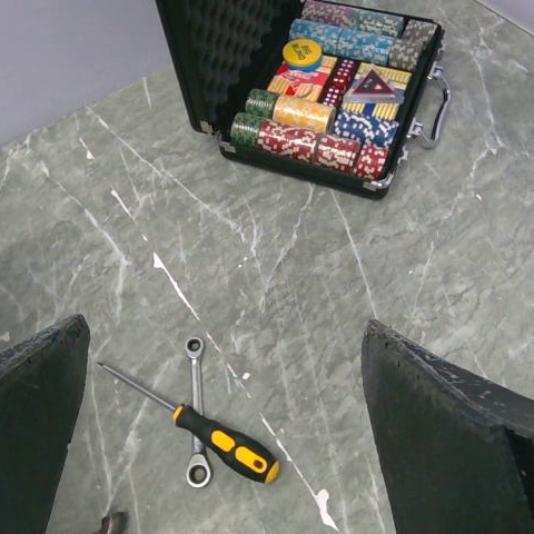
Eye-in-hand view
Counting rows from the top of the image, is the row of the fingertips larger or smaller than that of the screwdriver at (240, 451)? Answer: smaller
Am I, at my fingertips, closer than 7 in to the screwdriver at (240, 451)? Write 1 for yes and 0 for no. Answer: 0
